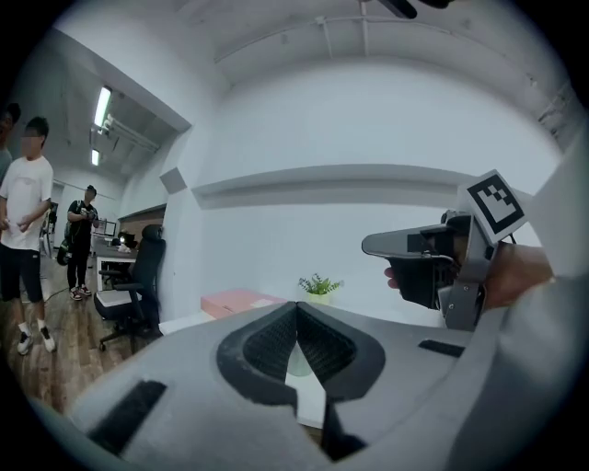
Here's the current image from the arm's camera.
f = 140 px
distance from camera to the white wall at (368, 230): 689 millimetres.
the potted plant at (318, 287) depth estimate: 663 millimetres.
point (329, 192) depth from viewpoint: 789 millimetres.
